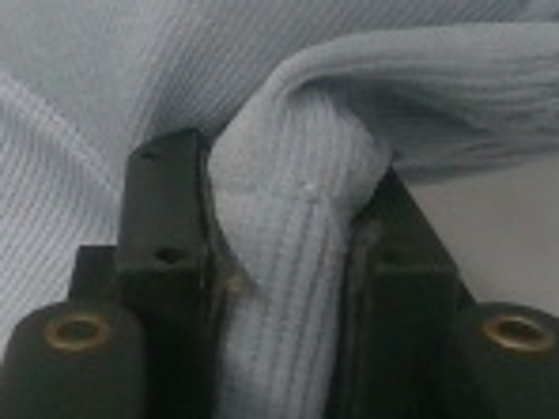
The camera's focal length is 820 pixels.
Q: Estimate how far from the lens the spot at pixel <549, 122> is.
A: The depth is 9.6cm.
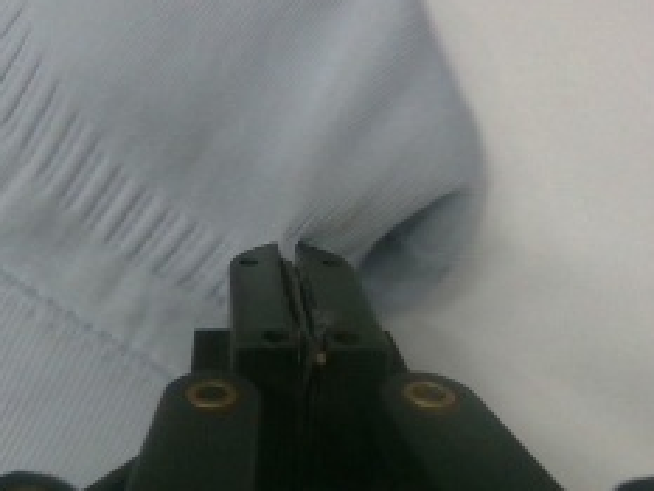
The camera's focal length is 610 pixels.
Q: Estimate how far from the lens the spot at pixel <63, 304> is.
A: The depth is 13.9cm.
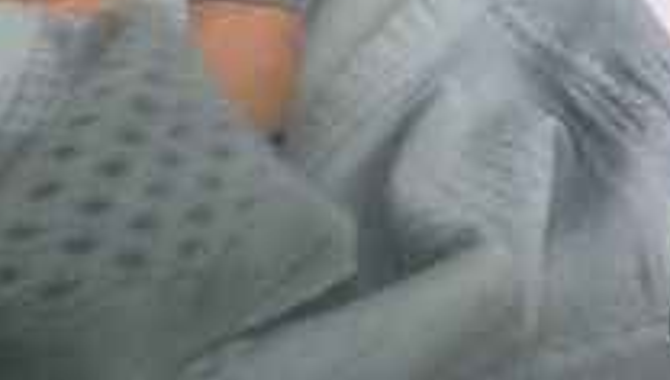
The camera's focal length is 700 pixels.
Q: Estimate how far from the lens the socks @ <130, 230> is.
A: The depth is 5.4cm.
